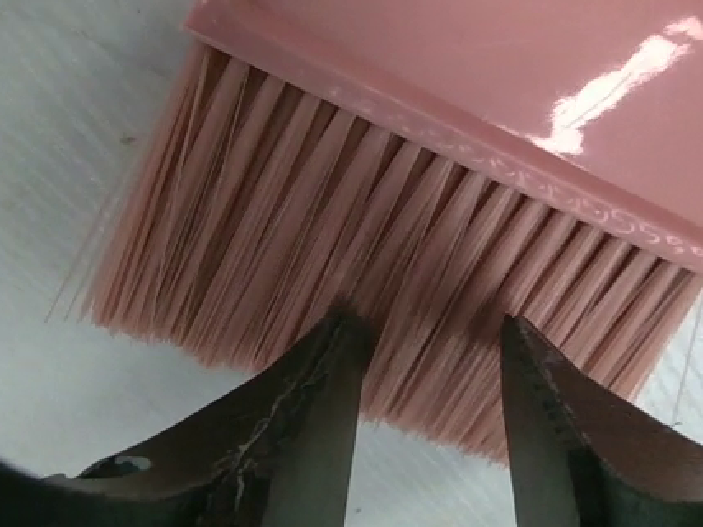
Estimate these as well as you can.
Input: What's the distance from my viewpoint to point (565, 71)? Tell me briefly.
Output: 13.1 cm from the camera.
Input: For this image, determine the depth of point (2, 69). Tell me briefly.
Output: About 13.5 cm.
Input: Say the depth of point (256, 237). Tell me briefly.
Output: Close to 14.3 cm.
Input: Please estimate how far point (256, 237) lies from point (2, 69). Tell me briefly.
Output: Best guess: 5.3 cm.
Input: Could you tell me how far apart point (112, 20) and point (428, 302) really are? Tell me briefly.
Output: Estimated: 7.9 cm.
Input: distance from camera to point (283, 83)? Tell me briefly.
Output: 13.0 cm.
